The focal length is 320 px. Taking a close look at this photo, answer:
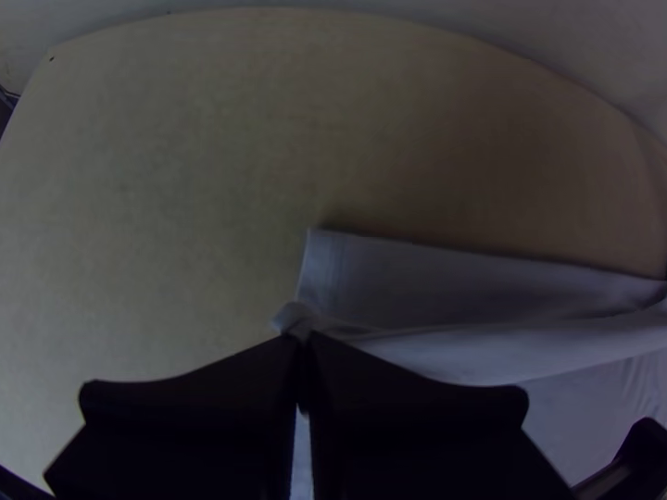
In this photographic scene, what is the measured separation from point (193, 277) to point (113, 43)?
10.19 inches

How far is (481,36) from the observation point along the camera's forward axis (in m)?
0.26

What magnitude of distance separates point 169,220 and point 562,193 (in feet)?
1.03

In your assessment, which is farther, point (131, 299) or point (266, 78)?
point (266, 78)

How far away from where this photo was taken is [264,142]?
0.20m

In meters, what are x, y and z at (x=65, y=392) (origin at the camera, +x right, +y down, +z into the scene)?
(-0.173, 0.095, 0.138)

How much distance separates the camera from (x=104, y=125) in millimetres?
187

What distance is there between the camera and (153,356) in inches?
6.12

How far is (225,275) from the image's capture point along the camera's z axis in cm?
17.2

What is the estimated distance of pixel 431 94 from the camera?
23.2 cm

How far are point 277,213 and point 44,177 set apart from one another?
199 millimetres

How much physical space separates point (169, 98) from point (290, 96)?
0.09 metres

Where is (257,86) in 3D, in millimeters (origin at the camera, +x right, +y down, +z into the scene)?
(-53, -120, 208)

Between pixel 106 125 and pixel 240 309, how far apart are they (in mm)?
179

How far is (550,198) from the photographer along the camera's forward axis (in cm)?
22.6

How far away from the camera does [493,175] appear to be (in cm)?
21.8

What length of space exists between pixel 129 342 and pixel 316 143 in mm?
171

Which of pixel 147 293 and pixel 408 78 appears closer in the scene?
pixel 147 293

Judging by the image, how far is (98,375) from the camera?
0.15 meters

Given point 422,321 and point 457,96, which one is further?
point 457,96

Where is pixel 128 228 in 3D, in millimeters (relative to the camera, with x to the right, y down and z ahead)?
(-128, -14, 171)
